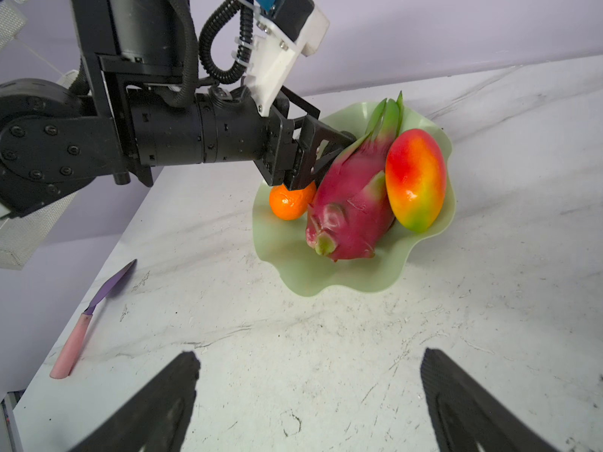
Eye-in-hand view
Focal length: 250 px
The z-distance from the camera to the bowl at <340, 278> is 241 mm.
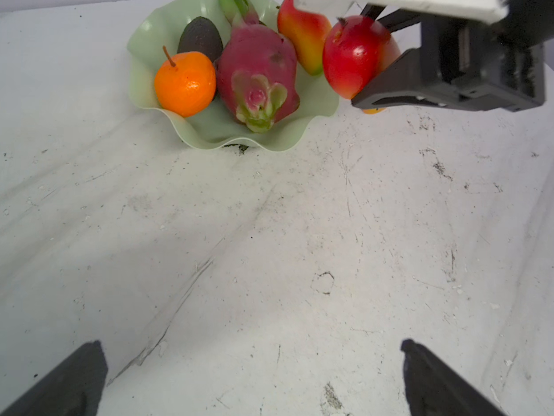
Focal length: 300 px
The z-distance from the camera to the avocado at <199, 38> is 315 mm.
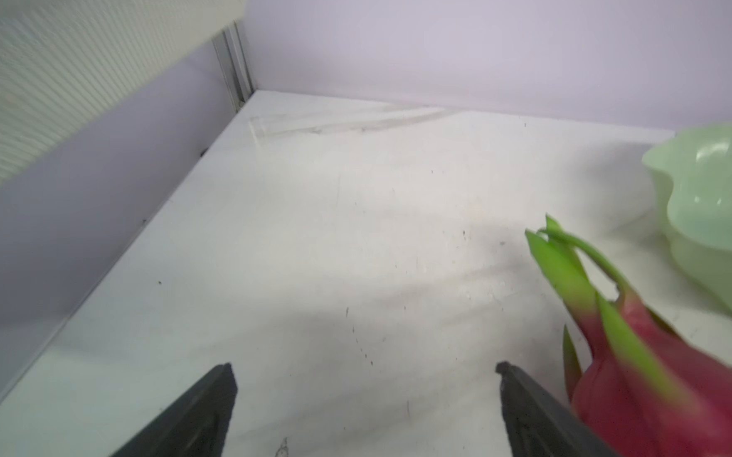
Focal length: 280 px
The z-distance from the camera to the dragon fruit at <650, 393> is 115 mm.
